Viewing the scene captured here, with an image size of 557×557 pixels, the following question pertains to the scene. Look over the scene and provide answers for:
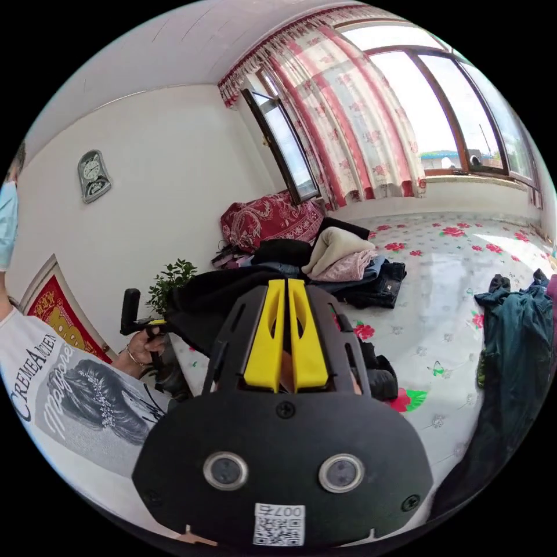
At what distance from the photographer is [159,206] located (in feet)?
4.32

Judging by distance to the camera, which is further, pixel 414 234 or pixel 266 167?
pixel 266 167

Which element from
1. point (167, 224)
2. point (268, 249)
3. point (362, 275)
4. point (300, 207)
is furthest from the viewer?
point (300, 207)

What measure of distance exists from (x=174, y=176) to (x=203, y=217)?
0.62 m

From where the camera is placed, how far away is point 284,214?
177.1 cm

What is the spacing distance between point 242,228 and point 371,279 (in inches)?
51.49

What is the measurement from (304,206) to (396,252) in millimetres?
1303

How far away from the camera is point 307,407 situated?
4.5 cm

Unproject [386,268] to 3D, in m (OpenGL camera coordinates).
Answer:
(0.616, 0.090, -0.814)

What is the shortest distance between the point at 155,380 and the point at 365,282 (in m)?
2.03

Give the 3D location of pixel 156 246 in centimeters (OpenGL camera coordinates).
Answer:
(-124.4, 38.4, -136.0)

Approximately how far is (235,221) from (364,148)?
1.70m

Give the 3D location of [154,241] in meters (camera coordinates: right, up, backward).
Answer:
(-1.265, 0.442, -1.337)

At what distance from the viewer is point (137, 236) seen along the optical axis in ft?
3.96

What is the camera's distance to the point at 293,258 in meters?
1.02

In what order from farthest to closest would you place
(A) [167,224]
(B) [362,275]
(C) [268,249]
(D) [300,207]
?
1. (D) [300,207]
2. (A) [167,224]
3. (C) [268,249]
4. (B) [362,275]

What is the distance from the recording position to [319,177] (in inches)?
69.99

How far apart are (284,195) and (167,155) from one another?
4.921ft

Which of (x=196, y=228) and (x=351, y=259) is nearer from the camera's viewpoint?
(x=351, y=259)

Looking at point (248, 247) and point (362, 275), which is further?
point (248, 247)

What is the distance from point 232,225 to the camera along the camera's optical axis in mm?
1702

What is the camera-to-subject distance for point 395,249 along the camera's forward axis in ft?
3.69

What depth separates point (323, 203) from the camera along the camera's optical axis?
201.4 centimetres
